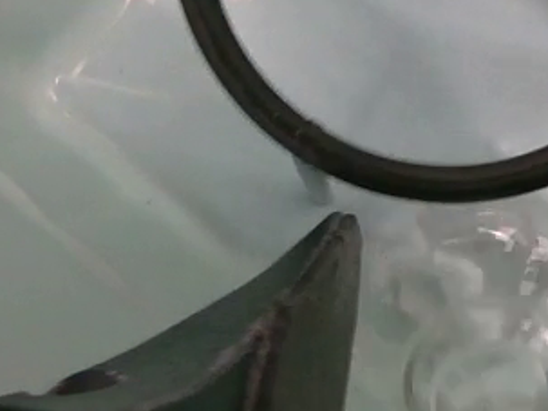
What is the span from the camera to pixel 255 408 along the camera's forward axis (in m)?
0.089

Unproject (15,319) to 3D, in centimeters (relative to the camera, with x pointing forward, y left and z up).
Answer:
(19.9, 5.6, -2.5)

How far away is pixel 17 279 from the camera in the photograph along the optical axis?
0.689 feet

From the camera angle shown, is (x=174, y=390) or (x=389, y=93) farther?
(x=389, y=93)

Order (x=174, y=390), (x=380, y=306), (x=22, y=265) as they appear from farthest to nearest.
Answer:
(x=380, y=306)
(x=22, y=265)
(x=174, y=390)

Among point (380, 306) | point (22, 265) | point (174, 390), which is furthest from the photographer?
point (380, 306)

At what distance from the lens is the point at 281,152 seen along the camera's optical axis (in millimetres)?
239

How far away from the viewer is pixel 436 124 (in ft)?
0.749

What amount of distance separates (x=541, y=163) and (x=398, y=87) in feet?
0.424

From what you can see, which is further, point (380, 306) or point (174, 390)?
point (380, 306)

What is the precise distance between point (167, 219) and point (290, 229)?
3.6 cm

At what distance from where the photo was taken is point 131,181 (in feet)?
0.819

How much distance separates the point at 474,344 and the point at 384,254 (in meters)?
0.038

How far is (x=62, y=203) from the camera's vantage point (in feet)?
0.796

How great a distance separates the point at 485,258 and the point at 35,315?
0.118m

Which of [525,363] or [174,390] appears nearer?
[174,390]

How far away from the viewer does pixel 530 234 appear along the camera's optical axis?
22.4 centimetres

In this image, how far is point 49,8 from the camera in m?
0.223

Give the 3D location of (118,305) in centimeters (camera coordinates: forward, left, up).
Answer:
(22.5, 3.9, -2.6)

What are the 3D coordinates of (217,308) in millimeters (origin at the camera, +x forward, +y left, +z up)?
(102, 6, -12)

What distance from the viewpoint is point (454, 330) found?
23.1 centimetres

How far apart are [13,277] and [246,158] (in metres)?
0.069
